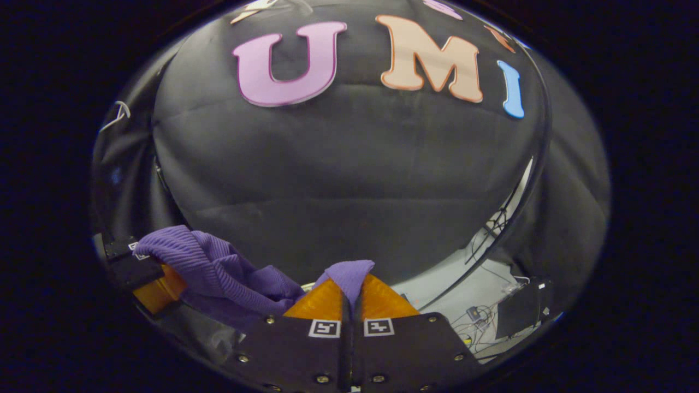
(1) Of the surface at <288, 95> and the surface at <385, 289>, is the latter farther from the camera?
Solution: No.
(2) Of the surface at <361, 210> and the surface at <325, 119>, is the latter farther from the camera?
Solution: No.
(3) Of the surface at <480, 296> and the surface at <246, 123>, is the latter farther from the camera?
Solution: No.
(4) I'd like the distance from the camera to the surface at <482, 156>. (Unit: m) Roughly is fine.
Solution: 0.44 meters.
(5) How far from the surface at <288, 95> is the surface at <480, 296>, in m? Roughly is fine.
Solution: 1.54 meters.
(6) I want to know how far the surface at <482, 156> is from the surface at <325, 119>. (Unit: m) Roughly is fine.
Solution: 0.50 meters.
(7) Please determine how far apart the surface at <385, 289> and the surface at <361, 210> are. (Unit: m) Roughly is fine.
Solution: 0.41 meters.
